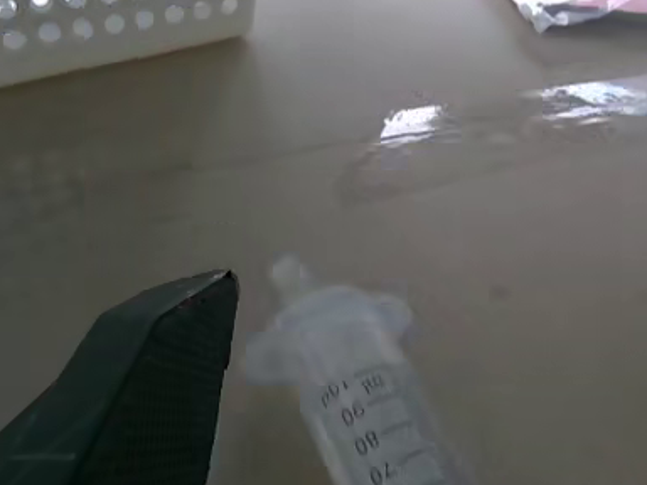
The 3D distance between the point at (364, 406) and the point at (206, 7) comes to 18.7cm.
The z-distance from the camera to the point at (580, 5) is 35.6cm.
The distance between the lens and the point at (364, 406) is 16.1cm.
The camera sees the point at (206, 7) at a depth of 27.8cm.
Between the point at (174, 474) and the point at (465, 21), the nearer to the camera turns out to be the point at (174, 474).
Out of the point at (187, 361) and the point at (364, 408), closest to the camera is the point at (187, 361).
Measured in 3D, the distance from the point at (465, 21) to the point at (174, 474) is 32.0cm.
